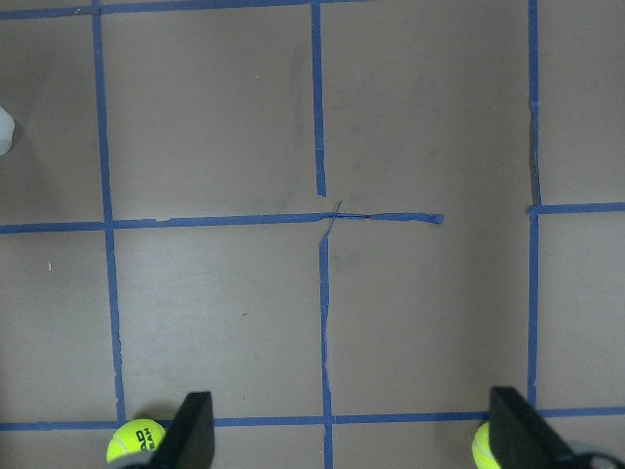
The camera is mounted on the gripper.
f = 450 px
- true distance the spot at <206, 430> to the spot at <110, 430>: 49 centimeters.
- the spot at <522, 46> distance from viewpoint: 50 centimeters.
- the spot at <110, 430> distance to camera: 54 centimeters.
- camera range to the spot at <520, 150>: 51 centimeters.
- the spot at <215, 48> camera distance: 50 centimeters.
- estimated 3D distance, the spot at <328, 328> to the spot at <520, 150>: 30 centimeters.
